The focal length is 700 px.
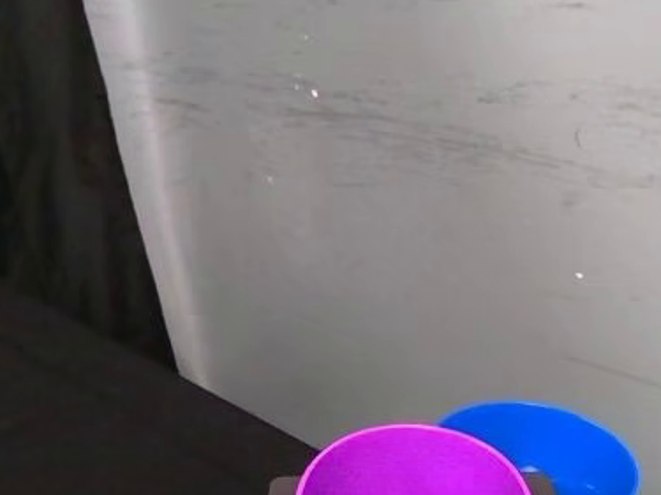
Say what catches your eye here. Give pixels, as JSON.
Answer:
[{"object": "blue cup", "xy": [580, 471]}]

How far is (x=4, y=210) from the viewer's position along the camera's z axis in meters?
0.894

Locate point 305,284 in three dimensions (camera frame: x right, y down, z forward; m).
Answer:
(-0.031, 0.048, 0.898)

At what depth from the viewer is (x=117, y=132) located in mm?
1001

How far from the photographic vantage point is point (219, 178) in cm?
94.2

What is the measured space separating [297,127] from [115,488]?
472mm

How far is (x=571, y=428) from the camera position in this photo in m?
0.250

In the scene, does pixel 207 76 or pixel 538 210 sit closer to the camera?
pixel 538 210

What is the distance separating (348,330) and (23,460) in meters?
0.448

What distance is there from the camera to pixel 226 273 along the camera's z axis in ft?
3.307

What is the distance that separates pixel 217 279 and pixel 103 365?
0.419 metres

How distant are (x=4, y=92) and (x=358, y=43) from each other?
1.459 feet

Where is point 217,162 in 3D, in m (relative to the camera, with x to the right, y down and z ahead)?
(-0.149, -0.112, 0.934)

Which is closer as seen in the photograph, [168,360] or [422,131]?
[422,131]

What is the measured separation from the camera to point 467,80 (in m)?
0.644

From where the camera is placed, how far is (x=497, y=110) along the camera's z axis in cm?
63.3

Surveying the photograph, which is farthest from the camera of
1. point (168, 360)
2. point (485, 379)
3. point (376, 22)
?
point (168, 360)

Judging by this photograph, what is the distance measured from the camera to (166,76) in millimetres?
943
